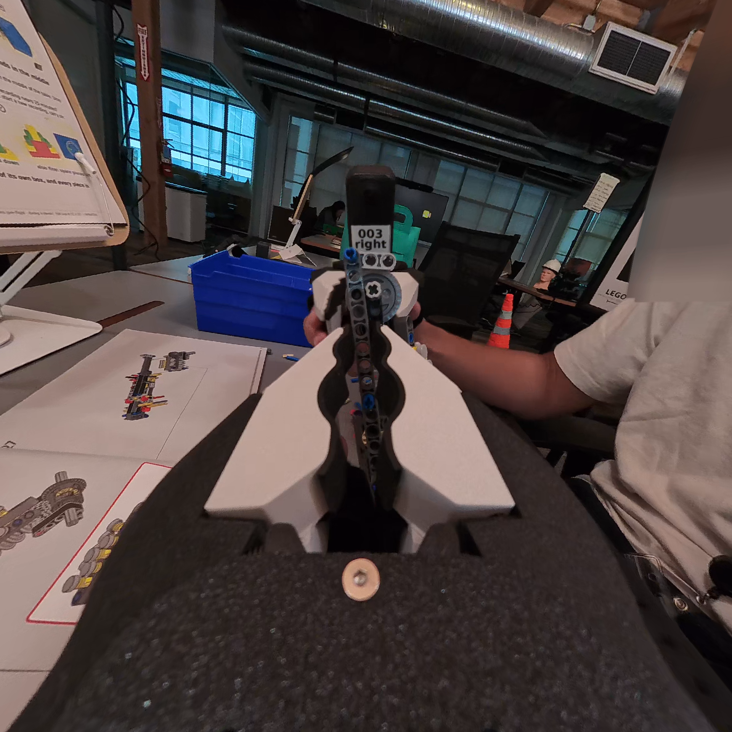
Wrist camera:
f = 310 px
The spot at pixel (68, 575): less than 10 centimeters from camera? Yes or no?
no
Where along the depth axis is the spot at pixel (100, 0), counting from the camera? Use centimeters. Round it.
51 centimeters
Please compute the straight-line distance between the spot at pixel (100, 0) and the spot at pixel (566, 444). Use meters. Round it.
1.05 meters
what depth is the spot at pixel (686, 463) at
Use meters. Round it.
0.30 meters
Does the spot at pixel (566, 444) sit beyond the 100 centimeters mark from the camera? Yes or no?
no
